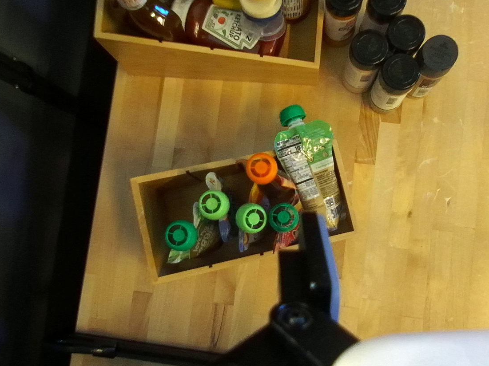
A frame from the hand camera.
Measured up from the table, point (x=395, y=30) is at 10.6 cm.
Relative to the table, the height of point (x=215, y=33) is 6.3 cm.
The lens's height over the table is 64.1 cm.
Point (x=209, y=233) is 2.3 cm above the table.
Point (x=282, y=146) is 7.8 cm above the table.
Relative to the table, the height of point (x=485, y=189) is 0.0 cm.
